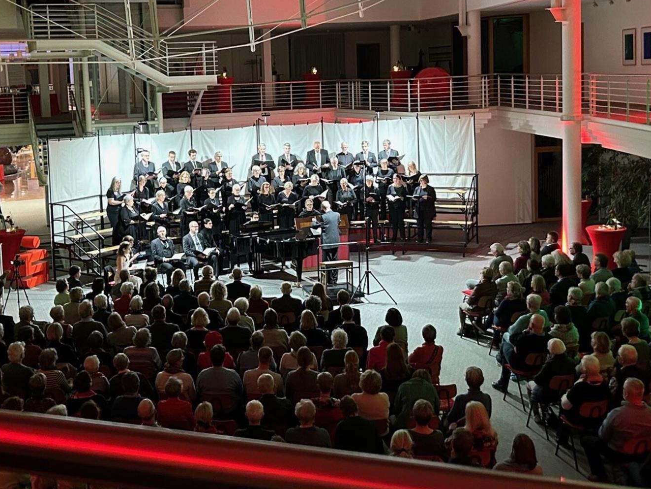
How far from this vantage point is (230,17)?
26.7m

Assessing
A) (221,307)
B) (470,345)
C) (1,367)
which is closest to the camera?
(1,367)

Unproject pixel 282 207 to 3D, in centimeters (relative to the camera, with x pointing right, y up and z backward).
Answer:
(-75, 65, -1825)

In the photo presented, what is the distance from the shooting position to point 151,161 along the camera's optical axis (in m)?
20.0

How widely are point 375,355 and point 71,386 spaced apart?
2.64 metres

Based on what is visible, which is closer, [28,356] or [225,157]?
[28,356]

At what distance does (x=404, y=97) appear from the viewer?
992 inches

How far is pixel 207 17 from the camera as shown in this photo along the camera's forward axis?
26.5 meters

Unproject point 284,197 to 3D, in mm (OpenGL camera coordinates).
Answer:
(-711, 827, -18408)

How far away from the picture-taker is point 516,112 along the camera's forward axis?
71.7 ft

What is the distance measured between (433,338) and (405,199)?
1084 centimetres

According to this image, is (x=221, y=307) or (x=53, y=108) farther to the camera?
(x=53, y=108)

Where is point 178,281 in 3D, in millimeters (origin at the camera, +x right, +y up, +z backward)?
(-1655, -415, -11809)

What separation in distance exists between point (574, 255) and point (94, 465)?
40.8 ft

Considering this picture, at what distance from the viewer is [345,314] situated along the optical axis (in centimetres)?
992

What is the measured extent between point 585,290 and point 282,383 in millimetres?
4460

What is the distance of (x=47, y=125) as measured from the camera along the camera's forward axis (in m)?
22.8

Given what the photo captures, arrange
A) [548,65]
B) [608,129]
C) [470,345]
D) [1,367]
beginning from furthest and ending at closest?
[548,65] > [608,129] > [470,345] > [1,367]

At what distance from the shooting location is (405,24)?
30.0m

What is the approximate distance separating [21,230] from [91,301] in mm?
6761

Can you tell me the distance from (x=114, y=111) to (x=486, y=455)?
2222 cm

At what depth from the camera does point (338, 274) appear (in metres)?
16.2
